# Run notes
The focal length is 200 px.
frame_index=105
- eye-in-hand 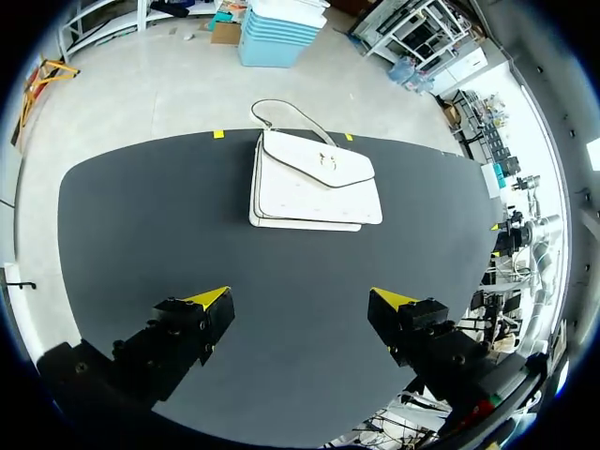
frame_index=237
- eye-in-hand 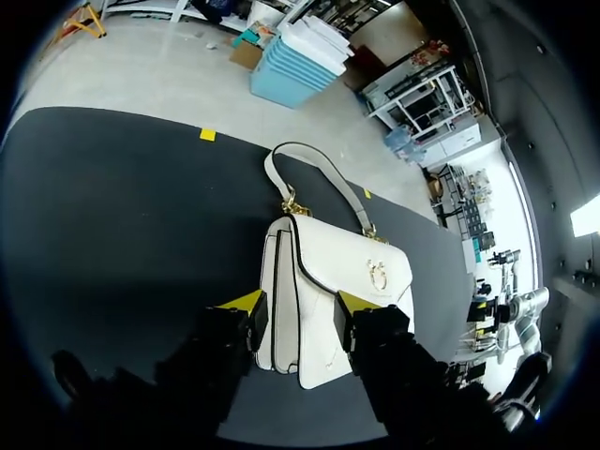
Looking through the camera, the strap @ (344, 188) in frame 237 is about two hundred ninety millimetres away.
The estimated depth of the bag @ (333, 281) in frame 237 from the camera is one hundred forty-two millimetres.
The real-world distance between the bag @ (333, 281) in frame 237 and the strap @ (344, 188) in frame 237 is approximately one hundred eighty-one millimetres.
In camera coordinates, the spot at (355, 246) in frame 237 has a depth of one hundred seventy-three millimetres.
